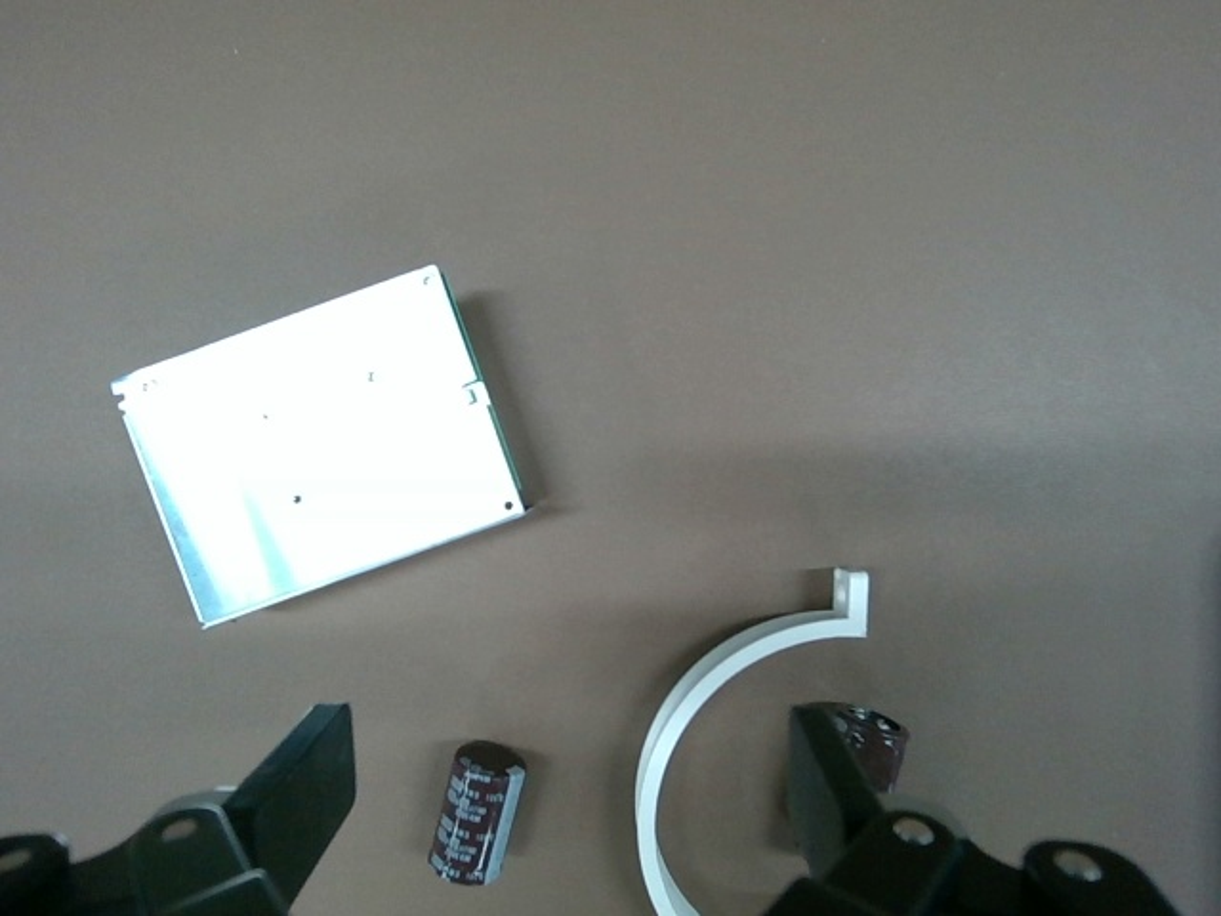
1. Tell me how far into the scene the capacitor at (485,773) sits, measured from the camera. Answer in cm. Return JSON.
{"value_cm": 29.0}
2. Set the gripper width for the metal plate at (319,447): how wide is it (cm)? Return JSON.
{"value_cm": 12.9}
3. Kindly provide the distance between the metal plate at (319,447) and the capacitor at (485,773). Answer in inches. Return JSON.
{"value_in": 5.6}
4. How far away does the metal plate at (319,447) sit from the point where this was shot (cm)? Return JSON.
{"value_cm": 27.3}
